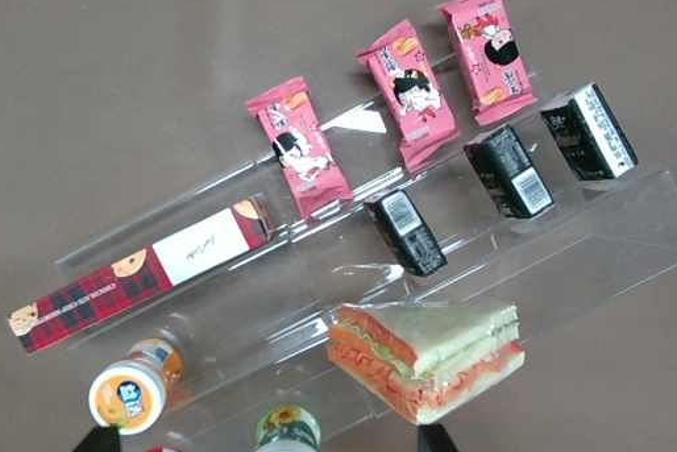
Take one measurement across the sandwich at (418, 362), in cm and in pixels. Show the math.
Real size: about 14.1 cm
Opposite edges: (339, 365), (522, 360)
Size in pixels = sqrt((522 - 339)^2 + (365 - 360)^2) = 183 px
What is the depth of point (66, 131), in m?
0.53
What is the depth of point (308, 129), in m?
0.47
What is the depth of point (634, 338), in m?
0.55
